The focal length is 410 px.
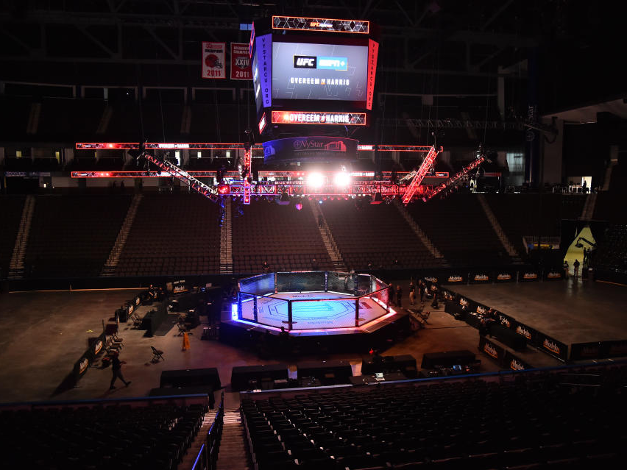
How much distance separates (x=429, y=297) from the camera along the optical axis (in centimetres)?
2396

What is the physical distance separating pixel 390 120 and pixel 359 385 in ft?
96.7

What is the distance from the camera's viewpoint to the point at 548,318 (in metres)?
20.0

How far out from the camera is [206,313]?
68.7 feet

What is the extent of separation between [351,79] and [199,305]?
44.9ft

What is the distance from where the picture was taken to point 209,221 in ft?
109

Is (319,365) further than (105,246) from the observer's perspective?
No

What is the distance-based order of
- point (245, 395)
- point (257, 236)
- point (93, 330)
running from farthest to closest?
point (257, 236), point (93, 330), point (245, 395)

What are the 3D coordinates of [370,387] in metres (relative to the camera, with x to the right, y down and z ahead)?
(1.73, 4.63, 12.58)

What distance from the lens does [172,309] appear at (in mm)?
21672

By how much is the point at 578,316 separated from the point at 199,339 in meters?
18.1

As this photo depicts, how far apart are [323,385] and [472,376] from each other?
4.62m

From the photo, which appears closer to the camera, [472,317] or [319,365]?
[319,365]

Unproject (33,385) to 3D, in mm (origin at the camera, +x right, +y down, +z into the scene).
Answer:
(-9154, 4908, 13410)

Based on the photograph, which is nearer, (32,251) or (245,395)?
(245,395)

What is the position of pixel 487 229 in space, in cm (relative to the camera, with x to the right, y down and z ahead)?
(1448, -49, 3453)

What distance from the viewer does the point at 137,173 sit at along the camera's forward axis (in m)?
34.3

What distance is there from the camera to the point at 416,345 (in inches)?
690

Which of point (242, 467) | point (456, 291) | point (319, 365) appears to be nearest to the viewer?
point (242, 467)

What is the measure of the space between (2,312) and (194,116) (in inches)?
938

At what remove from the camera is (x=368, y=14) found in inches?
1007

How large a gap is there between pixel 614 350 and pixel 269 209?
25.7 m

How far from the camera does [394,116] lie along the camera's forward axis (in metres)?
40.7
